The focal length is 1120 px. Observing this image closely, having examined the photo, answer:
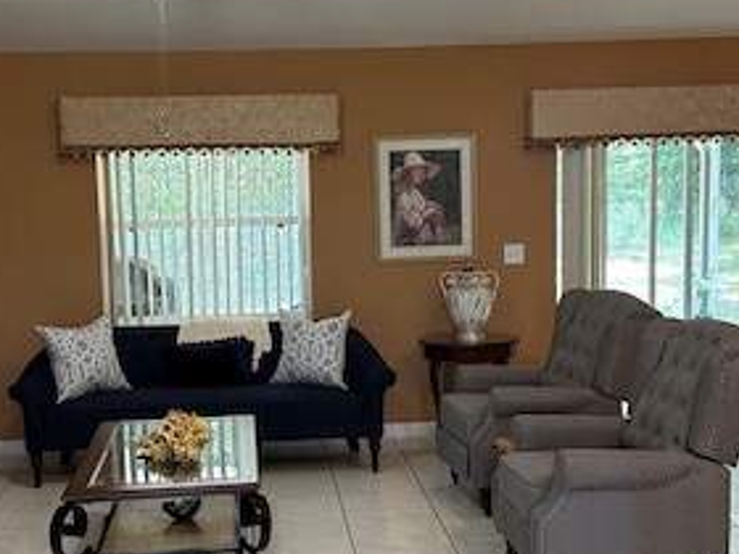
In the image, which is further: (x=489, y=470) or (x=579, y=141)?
(x=579, y=141)

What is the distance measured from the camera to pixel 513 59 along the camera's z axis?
695cm

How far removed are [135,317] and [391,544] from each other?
261cm

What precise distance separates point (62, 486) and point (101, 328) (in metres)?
0.92

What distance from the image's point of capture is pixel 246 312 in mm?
6969

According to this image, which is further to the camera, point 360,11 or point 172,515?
point 360,11

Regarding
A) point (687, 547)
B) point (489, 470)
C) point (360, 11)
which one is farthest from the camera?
point (360, 11)

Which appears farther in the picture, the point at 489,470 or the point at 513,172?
the point at 513,172

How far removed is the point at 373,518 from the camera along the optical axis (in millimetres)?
5391

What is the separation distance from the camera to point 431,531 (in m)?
5.18

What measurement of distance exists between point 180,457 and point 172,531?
328 mm

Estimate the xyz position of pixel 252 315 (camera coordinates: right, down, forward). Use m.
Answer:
(-0.73, 0.24, 6.94)

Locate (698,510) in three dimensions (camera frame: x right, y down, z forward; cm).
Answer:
(121, 86, 418)

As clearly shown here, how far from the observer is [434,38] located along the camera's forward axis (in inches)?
267

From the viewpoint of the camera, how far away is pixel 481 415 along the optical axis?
214 inches

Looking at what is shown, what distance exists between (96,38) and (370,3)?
5.31 feet

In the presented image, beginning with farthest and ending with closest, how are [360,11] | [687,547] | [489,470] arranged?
[360,11] > [489,470] > [687,547]

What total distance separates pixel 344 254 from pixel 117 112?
162 centimetres

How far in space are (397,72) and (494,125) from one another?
69 centimetres

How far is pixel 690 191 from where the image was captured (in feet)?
24.2

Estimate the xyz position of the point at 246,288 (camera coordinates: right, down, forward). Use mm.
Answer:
(-768, 75, 6953)

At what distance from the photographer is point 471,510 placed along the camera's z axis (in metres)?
5.50

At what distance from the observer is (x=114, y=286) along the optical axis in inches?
269
